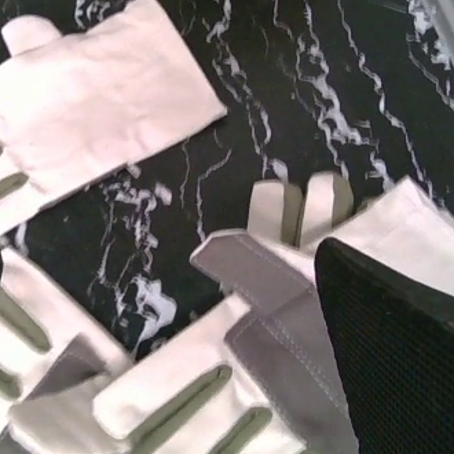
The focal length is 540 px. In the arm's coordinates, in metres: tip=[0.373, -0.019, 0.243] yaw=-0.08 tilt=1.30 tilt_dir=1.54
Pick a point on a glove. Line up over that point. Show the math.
Glove: at (88, 103)
Going straight down, the gripper lands at: (216, 346)
Gap right in the picture: about -0.095 m
Gap up in the picture: about 0.187 m
Picture right, in the arm's axes = (cos(yaw), sin(yaw)) = (cos(-0.08), sin(-0.08)) = (0.997, -0.080)
Picture up, in the arm's axes = (-sin(yaw), cos(yaw)) = (0.080, 0.997)
Move = gap right * picture right + gap up * picture up = -0.095 * (0.997, -0.080) + 0.187 * (0.080, 0.997) = (-0.080, 0.194) m
Goal = tip + move = (0.373, -0.019) + (-0.080, 0.194) = (0.293, 0.175) m
Length of the move = sqrt((-0.080)^2 + 0.194^2) = 0.210 m
Lined up before moving (within 0.02 m)? 0.210 >= 0.02, so no
